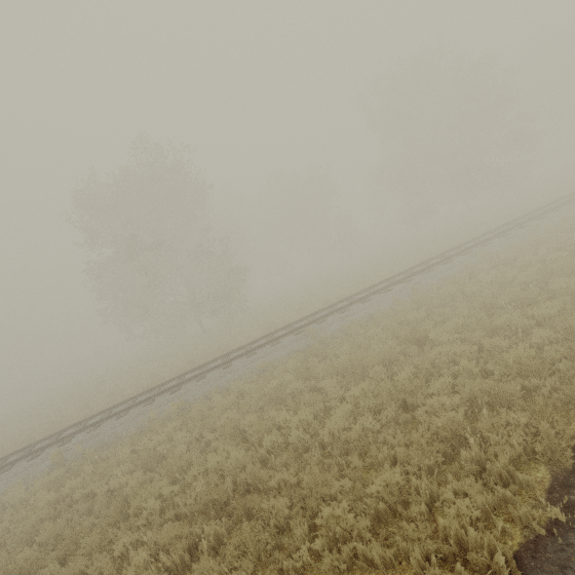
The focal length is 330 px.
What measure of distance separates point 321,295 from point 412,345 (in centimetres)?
1464

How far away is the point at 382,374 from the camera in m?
8.93

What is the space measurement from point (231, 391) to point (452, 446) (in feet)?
27.6

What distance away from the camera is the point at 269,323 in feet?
69.1

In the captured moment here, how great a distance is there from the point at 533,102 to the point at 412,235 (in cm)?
2334

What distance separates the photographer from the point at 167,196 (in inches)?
1049

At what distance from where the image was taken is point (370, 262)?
32574 mm

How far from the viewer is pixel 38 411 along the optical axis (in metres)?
26.6

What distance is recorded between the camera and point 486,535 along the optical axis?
401 centimetres

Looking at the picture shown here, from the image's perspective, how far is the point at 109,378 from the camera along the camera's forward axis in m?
26.2

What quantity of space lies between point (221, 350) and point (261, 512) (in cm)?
1313

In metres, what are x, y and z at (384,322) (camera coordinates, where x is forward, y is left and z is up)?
(12.65, -3.63, -1.34)

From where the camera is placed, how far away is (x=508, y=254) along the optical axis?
14657mm

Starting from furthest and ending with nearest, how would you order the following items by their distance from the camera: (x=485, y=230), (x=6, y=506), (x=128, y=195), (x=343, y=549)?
(x=128, y=195) → (x=485, y=230) → (x=6, y=506) → (x=343, y=549)

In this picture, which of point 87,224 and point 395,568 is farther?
point 87,224

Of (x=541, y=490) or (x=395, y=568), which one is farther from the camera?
(x=541, y=490)

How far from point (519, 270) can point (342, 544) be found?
471 inches

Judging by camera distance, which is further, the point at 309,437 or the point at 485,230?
the point at 485,230

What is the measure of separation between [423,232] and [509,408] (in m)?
34.5

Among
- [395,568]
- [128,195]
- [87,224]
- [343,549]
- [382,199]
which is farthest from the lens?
[382,199]
